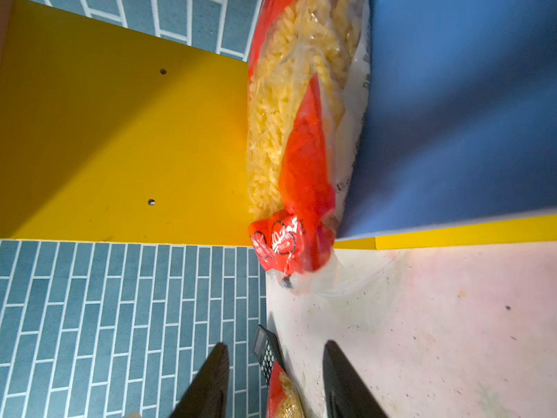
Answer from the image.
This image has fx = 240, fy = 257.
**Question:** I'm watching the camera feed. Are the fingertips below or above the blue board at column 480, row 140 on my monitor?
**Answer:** below

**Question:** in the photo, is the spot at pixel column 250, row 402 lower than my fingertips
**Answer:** yes

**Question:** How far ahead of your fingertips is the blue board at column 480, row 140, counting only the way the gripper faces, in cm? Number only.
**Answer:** 2.1

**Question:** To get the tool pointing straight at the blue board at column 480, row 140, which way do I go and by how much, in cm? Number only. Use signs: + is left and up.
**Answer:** [-7.3, 7.4]

